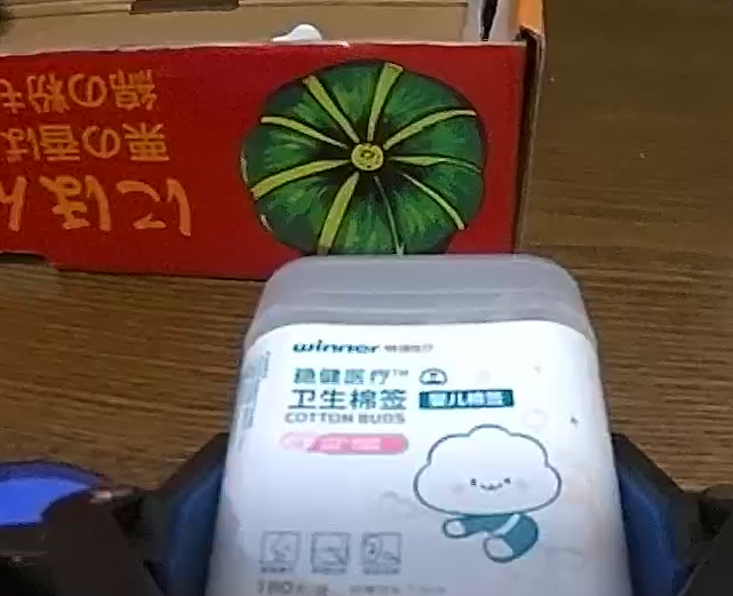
Q1. Would you say the spot at pixel x=407, y=262 or the open red cardboard box at x=74, y=171 is farther from the camera?
A1. The open red cardboard box at x=74, y=171

Q2. Depth of the translucent cotton-bud box at x=420, y=452 from the viewer?
A2. 4.5 in

Q3. What is the depth value of the spot at pixel x=150, y=391?
A3. 7.9 in

Q4. I want the one farther from the camera, the spot at pixel x=624, y=588 or the spot at pixel x=677, y=308.
A4. The spot at pixel x=677, y=308

Q5. is the spot at pixel x=276, y=225 behind the spot at pixel x=596, y=593 depth-wise
A5. Yes

Q6. Give me the range from the camera to the spot at pixel x=41, y=56.
A6. 7.5 in

